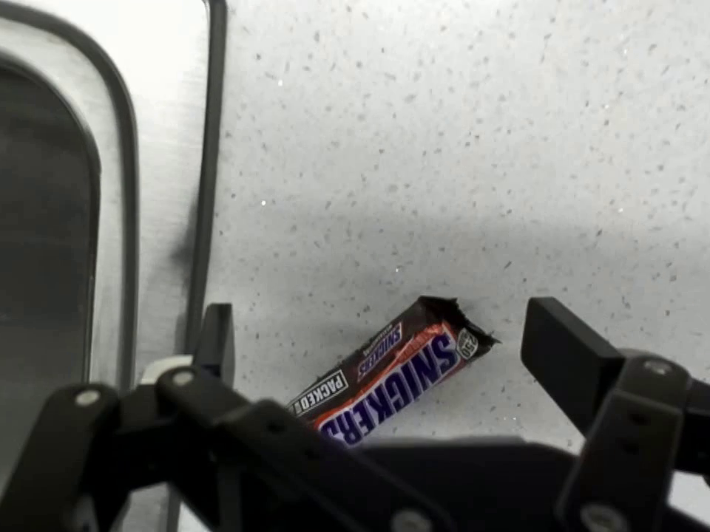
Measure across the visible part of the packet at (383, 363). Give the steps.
True size ≈ 3.2 cm
Opposite edges: (367, 342), (414, 401)
Size in pixels = √((414 − 367)² + (401 − 342)²) = 75 px
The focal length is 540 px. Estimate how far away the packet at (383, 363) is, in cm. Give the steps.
Depth = focal length × true size ÷ size in pixels = 540 × 3.2 ÷ 75 = 23.0 cm
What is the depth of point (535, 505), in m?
0.08
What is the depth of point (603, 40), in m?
0.21
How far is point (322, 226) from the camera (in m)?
0.23
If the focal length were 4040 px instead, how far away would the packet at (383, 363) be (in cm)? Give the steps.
Depth = focal length × true size ÷ size in pixels = 4040 × 3.2 ÷ 75 = 172.4 cm
